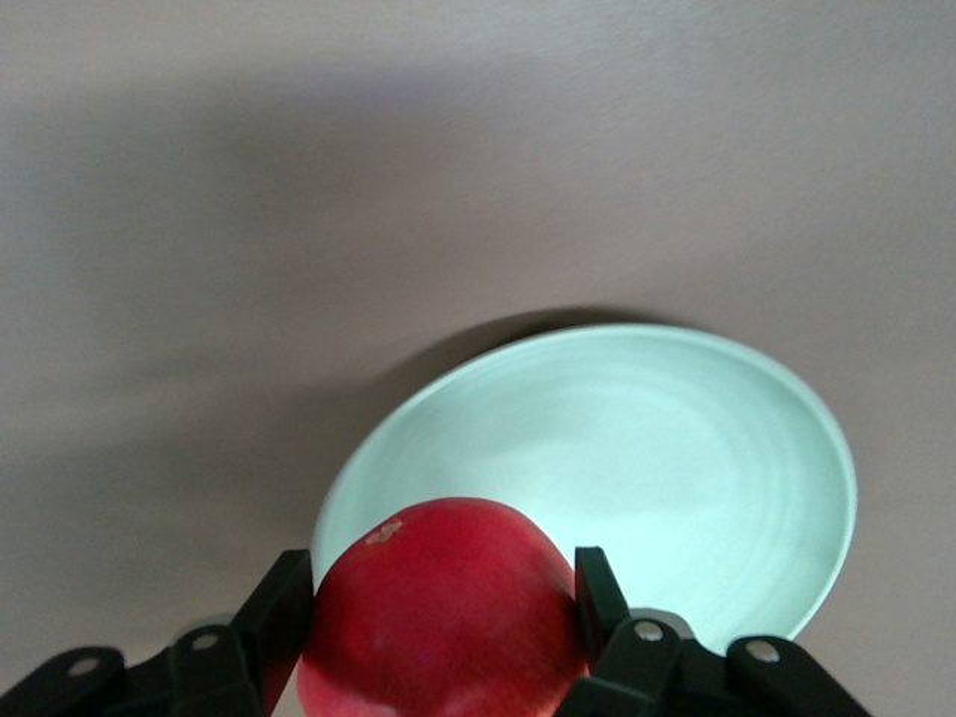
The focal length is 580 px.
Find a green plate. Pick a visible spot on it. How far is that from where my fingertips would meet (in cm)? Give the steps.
Where the fingertips would meet: pixel (443, 571), depth ≈ 16.4 cm
Green plate: pixel (665, 447), depth ≈ 24.3 cm
Forward = object depth - fingertip depth = 24.3 - 16.4 = 7.9 cm
Right of the fingertips ≈ 8.8 cm
Down from the fingertips ≈ -2.3 cm
Total distance = √(forward² + right² + down²) = √(7.9² + 8.8² + (-2.3)²) = 12.0 cm
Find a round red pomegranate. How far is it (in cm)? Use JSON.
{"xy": [442, 619], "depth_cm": 12.4}
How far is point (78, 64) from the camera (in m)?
0.17
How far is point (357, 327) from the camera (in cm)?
21.8
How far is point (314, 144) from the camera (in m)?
0.19
